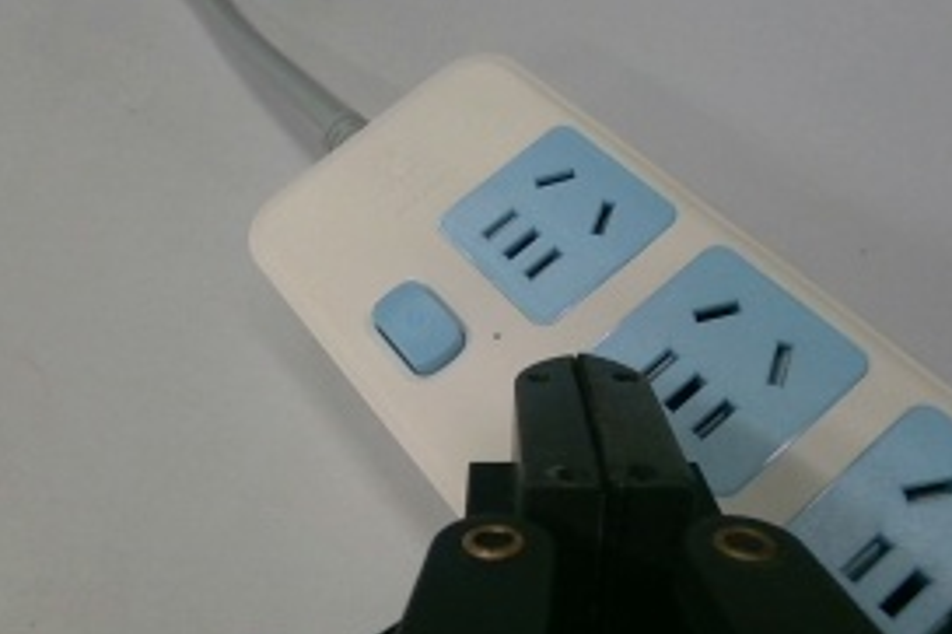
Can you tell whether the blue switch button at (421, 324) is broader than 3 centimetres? no
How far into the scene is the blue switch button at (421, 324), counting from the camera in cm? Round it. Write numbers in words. fourteen centimetres
